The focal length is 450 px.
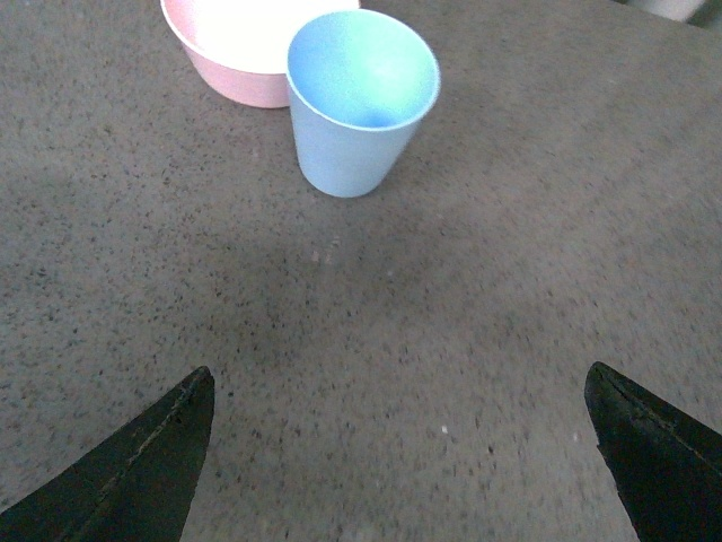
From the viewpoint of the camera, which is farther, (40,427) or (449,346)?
(449,346)

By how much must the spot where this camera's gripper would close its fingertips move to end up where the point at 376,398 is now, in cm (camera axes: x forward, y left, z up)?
(14.1, 0.0, -4.3)

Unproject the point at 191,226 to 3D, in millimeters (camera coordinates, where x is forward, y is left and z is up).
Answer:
(259, 98, 29)

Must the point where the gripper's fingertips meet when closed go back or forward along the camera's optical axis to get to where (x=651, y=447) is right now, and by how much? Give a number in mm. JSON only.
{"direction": "back", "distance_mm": 21}

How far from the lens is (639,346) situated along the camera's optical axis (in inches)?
11.14

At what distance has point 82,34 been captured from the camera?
0.295m

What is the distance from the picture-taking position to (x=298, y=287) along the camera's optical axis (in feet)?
0.842

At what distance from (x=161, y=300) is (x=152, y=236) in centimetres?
3.9

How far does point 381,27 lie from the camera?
0.235 m

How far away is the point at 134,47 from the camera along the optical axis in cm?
29.8

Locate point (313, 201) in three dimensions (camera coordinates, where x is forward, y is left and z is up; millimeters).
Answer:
(278, 30, 46)

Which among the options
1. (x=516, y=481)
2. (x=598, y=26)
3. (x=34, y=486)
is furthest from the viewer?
(x=598, y=26)

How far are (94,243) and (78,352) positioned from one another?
61 millimetres

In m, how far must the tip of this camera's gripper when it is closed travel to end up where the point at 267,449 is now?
0.148

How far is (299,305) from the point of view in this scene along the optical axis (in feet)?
0.830

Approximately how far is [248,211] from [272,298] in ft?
0.186

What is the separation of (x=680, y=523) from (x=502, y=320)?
201 mm

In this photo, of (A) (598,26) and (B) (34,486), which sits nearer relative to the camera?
(B) (34,486)

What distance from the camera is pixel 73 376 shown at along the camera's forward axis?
21.9 centimetres

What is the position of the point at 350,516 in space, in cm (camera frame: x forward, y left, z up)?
(21.8, 0.5, -11.7)

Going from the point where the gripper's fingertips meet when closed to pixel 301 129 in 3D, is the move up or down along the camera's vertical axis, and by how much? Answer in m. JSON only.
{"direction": "up", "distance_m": 0.098}

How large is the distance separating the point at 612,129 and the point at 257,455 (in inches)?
13.69

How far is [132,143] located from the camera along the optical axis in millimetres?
272

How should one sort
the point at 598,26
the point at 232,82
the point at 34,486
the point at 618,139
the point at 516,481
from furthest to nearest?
the point at 598,26
the point at 618,139
the point at 232,82
the point at 516,481
the point at 34,486

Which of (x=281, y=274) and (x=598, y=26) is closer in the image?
(x=281, y=274)

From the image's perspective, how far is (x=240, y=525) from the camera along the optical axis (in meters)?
0.209

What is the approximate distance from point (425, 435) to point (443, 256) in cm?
10.7
